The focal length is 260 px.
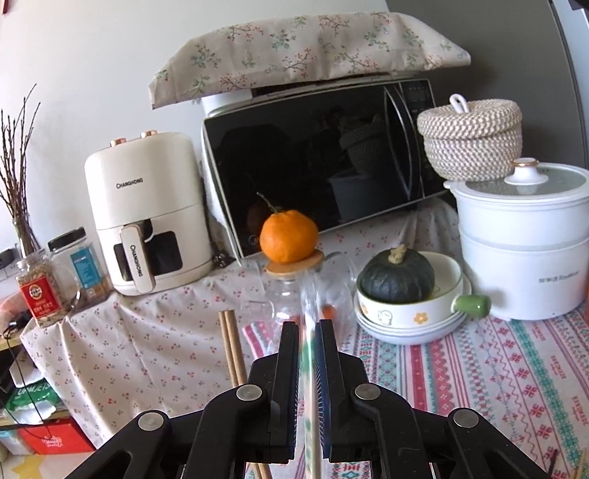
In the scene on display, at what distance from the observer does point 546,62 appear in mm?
397

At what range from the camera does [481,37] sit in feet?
1.73

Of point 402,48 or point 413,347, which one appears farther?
point 402,48

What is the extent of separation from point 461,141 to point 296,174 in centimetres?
27.7

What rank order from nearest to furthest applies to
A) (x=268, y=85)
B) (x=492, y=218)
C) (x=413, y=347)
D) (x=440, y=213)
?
(x=492, y=218) < (x=413, y=347) < (x=268, y=85) < (x=440, y=213)

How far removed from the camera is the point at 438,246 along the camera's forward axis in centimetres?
68.1

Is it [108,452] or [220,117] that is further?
[220,117]

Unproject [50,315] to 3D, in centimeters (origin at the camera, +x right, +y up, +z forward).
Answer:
(-51.2, -15.6, 49.3)

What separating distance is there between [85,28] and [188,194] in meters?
0.67

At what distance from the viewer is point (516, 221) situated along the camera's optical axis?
0.30m

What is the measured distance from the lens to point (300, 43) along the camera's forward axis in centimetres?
45.8

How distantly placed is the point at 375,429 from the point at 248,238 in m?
0.48

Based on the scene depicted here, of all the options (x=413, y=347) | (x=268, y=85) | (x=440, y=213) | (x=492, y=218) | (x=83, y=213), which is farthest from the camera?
(x=83, y=213)

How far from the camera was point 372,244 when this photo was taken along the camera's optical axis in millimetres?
637

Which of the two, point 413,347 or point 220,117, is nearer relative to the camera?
point 413,347

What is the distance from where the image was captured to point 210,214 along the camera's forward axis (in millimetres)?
628

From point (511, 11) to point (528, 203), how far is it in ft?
1.66

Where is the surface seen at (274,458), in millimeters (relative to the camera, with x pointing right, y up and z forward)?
(-5, -53, 63)

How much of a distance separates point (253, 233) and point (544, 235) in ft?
1.45

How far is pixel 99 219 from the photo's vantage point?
1.759 feet

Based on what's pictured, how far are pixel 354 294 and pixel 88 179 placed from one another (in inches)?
21.71

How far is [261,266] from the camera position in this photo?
0.59 metres

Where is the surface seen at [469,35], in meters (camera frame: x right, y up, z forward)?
(0.420, 0.503, 0.560)
